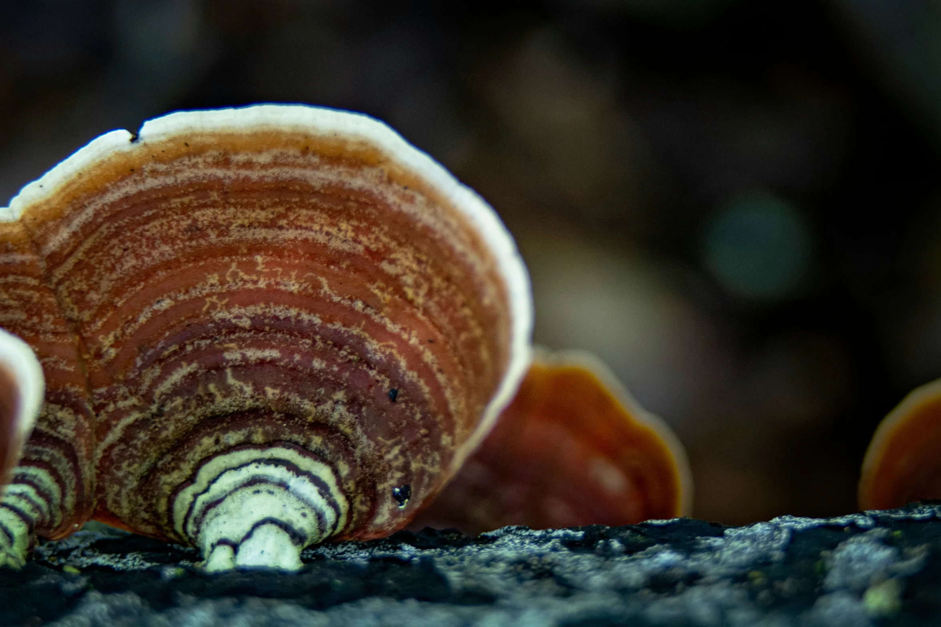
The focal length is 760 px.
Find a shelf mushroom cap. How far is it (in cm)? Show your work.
Pixel: (568, 456)
Edge pixels: (413, 521), (676, 436)
Size in pixels = √((676 - 413)² + (521 - 436)²) = 276 px
Actual size ≈ 2.9 cm
Depth = focal length × actual size / size in pixels = 760 × 2.9 / 276 = 8.0 cm
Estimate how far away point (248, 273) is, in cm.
5.3
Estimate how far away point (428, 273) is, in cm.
5.3
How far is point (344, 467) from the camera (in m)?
0.054
